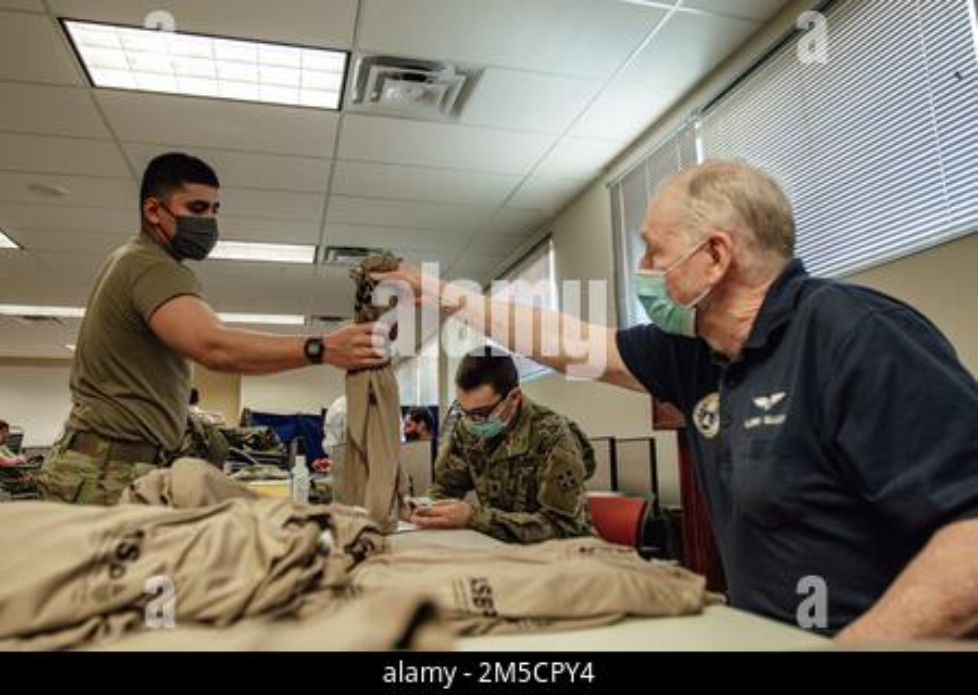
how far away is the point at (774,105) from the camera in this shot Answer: Approximately 272 cm
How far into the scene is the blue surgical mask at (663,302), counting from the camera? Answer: Approximately 154 cm
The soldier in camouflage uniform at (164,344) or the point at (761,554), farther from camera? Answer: The soldier in camouflage uniform at (164,344)
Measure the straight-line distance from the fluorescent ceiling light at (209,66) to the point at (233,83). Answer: Approximately 14 cm
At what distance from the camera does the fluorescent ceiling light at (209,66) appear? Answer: Approximately 289 cm
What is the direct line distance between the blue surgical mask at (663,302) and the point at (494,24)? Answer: Approximately 153 cm
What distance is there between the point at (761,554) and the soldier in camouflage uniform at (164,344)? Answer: Approximately 134 cm
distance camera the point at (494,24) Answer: Approximately 267 cm
